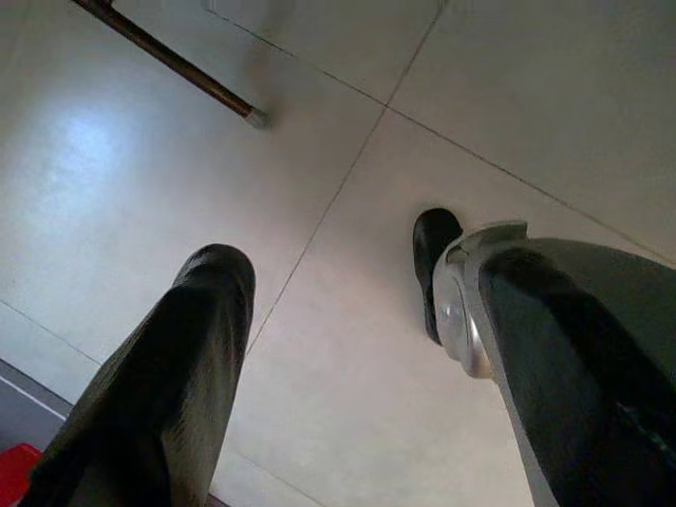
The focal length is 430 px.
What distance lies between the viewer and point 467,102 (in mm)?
577

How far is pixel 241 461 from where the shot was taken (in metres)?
0.660

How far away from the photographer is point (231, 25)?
1.967 ft

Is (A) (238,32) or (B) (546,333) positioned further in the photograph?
(A) (238,32)

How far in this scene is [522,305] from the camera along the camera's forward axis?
0.080m

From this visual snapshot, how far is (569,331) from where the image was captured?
0.216ft

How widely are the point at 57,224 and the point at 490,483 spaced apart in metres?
0.767

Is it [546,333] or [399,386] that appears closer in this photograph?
[546,333]

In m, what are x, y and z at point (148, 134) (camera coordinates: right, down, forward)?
(-0.288, -0.176, 0.631)

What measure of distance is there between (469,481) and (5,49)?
953 mm

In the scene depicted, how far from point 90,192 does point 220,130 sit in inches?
9.11

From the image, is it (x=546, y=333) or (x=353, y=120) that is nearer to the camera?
(x=546, y=333)

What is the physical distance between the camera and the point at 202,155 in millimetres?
622

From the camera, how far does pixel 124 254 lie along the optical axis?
0.654 metres

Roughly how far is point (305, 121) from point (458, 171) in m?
0.224

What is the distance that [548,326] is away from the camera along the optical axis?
0.231 ft

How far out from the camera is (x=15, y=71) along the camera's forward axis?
0.650 m

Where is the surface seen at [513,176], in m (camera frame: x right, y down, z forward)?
(0.232, -0.103, 0.578)

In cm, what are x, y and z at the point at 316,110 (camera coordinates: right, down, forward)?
(-3.7, -20.0, 59.8)

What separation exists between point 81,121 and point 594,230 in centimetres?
75.8

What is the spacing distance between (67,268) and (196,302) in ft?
2.375
